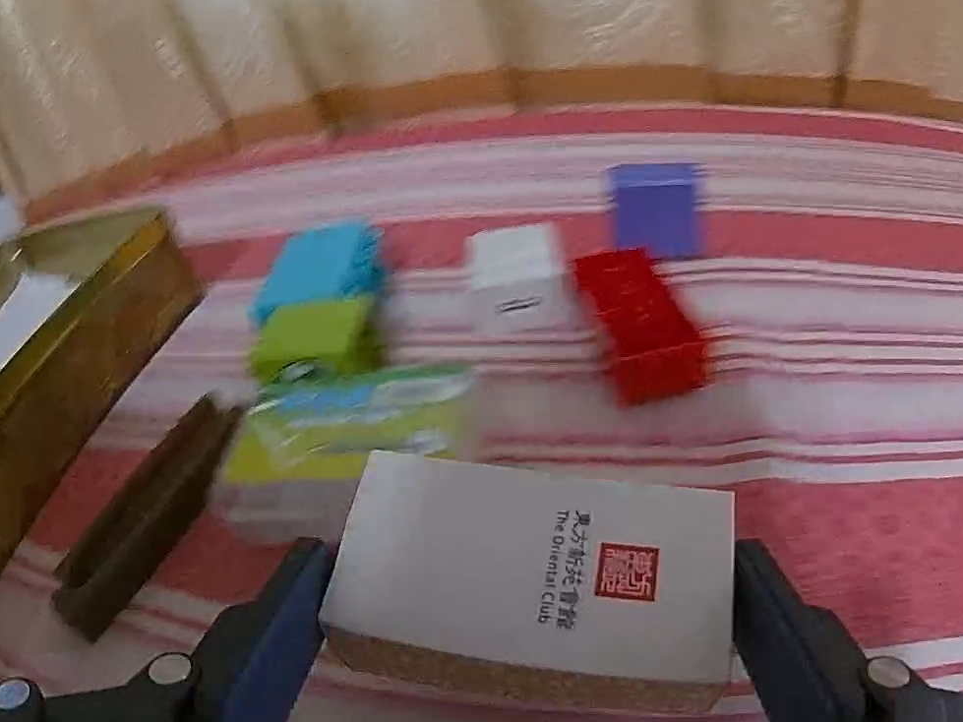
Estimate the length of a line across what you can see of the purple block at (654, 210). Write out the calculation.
Actual span ≈ 3.6 cm
Edge pixels: (612, 211), (697, 210)
Apparent span = √((697 − 612)² + (211 − 210)²) = 85 px
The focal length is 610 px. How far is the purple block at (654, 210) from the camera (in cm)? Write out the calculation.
Distance from the camera = focal length × actual span / apparent span = 610 × 3.6 / 85 = 25.8 cm
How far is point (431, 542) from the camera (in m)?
0.110
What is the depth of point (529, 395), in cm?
20.7
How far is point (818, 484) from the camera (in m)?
0.164
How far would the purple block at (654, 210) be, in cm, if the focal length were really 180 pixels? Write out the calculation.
Distance from the camera = focal length × actual span / apparent span = 180 × 3.6 / 85 = 7.6 cm
